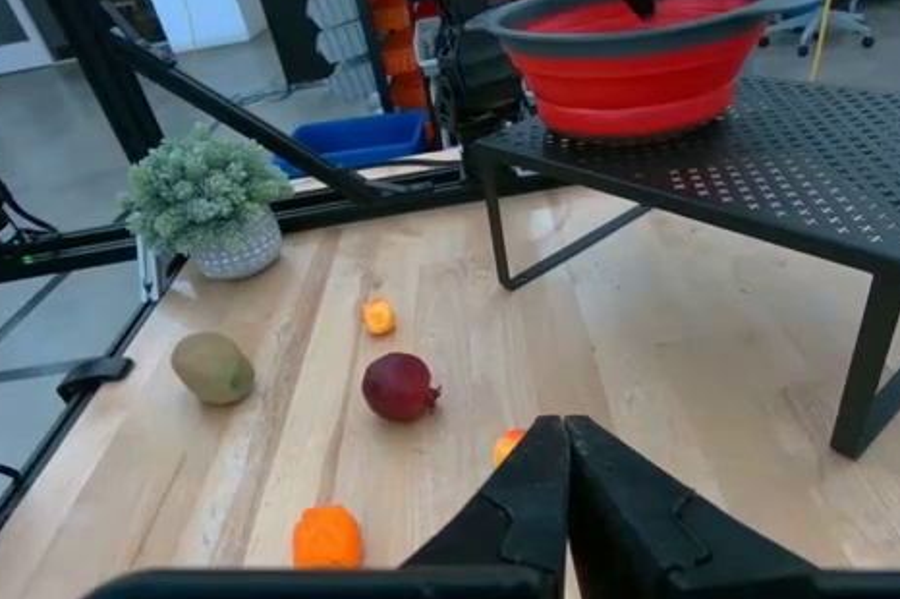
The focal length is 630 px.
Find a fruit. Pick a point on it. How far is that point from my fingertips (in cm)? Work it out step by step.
Where the fingertips would meet: at (558, 441), depth ≈ 10.9 cm
Fruit: at (211, 366), depth ≈ 47.0 cm
Ahead = object depth - fingertip depth = 47.0 - 10.9 = 36.1 cm
Right of the fingertips ≈ -22.7 cm
Down from the fingertips ≈ 0.5 cm
Distance = sqrt(ahead^2 + right^2 + down^2) = sqrt(36.1^2 + (-22.7)^2 + 0.5^2) = 42.6 cm
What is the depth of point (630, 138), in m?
0.425
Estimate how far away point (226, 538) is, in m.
0.384
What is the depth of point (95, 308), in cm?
255.2
